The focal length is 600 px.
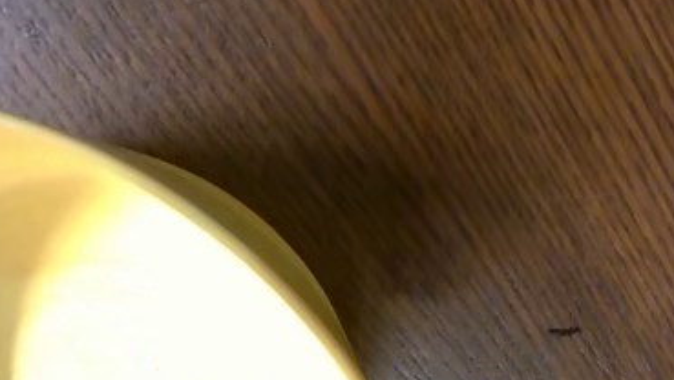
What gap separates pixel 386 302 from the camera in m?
0.114

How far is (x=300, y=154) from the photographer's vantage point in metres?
0.111

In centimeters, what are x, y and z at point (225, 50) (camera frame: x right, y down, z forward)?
(-1.9, -2.4, 10.9)

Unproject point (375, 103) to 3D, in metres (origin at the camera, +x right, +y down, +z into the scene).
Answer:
(0.007, -0.015, 0.108)

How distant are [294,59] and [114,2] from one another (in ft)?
0.108

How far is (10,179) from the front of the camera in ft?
0.366

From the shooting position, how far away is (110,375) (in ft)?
0.397

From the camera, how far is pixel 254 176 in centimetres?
11.2

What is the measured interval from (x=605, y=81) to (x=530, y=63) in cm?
1.4

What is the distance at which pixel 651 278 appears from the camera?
10.8 centimetres

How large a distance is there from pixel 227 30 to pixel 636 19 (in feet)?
0.235

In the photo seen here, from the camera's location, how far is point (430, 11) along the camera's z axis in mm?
104

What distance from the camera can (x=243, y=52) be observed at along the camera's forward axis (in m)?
0.109

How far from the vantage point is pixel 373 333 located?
0.115 m

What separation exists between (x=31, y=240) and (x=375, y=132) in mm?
67

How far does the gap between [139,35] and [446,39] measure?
0.177ft

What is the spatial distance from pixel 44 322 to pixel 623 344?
0.375ft

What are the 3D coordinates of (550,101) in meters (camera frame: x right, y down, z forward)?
(0.038, -0.016, 0.105)
